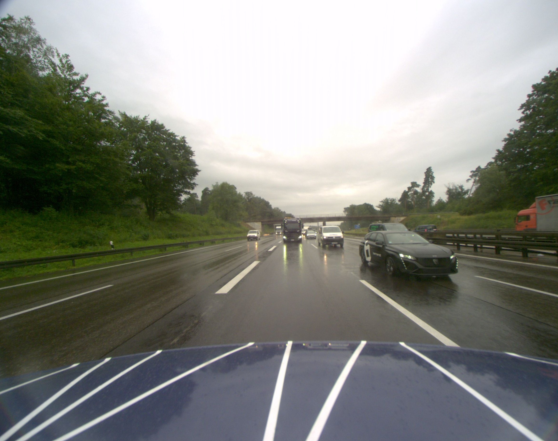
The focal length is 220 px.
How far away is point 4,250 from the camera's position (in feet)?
38.5

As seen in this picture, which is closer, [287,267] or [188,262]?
[287,267]

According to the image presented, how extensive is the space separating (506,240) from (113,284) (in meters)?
19.0

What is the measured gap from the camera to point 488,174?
51.7 metres

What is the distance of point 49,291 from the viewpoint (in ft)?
24.2

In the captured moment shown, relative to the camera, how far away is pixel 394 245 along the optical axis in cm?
838

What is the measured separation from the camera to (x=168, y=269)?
1046cm

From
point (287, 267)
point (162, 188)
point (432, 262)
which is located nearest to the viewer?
point (432, 262)

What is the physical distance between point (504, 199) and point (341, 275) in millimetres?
64237

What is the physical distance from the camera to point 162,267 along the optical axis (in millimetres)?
11232

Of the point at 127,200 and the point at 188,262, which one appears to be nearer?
the point at 188,262

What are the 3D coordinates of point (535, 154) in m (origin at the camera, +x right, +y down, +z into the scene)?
(45.67, -11.63, 36.88)

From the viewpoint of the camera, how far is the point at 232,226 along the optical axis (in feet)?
190

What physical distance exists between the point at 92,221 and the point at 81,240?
7038 millimetres

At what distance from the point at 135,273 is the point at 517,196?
70.7 m

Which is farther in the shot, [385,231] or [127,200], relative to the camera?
[127,200]

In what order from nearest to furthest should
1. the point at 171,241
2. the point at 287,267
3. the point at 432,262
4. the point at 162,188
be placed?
the point at 432,262 < the point at 287,267 < the point at 171,241 < the point at 162,188

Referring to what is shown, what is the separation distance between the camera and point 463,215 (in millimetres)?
55088

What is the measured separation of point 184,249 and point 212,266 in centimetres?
1291

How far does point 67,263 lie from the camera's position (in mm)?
12721

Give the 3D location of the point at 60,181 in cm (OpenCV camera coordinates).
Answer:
(-1698, -299, 1819)

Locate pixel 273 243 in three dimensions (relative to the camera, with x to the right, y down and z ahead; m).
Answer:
(-0.59, 3.03, 27.94)

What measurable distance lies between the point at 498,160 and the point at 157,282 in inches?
2533
